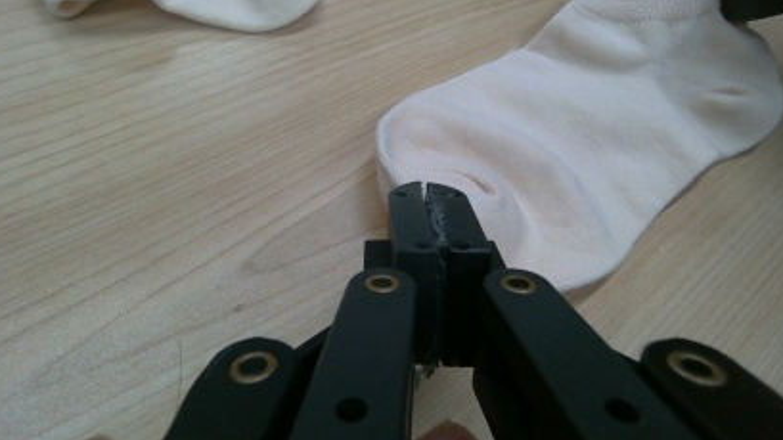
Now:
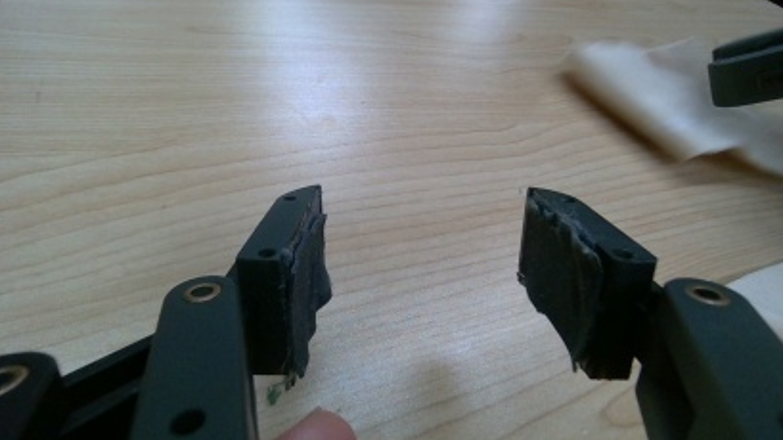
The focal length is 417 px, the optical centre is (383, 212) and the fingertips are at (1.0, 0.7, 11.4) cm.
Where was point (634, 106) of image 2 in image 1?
out of view
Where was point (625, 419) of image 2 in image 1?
[271, 262]
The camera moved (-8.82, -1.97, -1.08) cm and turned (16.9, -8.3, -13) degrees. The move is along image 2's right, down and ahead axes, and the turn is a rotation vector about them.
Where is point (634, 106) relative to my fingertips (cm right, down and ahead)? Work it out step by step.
In image 1: out of view, so can't triangulate
Estimated depth: about 23.1 cm
Right of the camera: about 14.1 cm
Down from the camera: about -6.0 cm
Offset = (right, down, depth) - fingertips = (14.1, -6.0, 23.1) - (1.0, 0.7, 11.4) = (13.1, -6.7, 11.7) cm
Between the fingers? no
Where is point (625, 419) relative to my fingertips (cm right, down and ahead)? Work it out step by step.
In image 1: (271, 262)
Lens distortion: small
Corrected for the turn = (271, 262) rotated by (-16.9, 8.3, 13) degrees = (305, 369)
Disparity in x = 305 - 625 = -320 px
Pixels from centre = 305 - 383 = -78 px
Depth = (focal length * move right - pixels from centre * move ahead) / disparity = (417 * (-8.82) - (-78) * (-1.08)) / (-320) = (-3677.94 - 84.24) / (-320) = -3762.18 / (-320) = 11.8 cm
Right of the camera = (x - centre x) * depth / focal length = (625 - 383) * 11.8 / 417 = 6.8 cm
Down from the camera = (y - centre y) * depth / focal length = (419 - 212) * 11.8 / 417 = 5.9 cm
Offset = (right, down, depth) - fingertips = (6.8, 5.9, 11.8) - (1.0, 0.7, 11.4) = (5.8, 5.2, 0.4) cm
Between the fingers? no
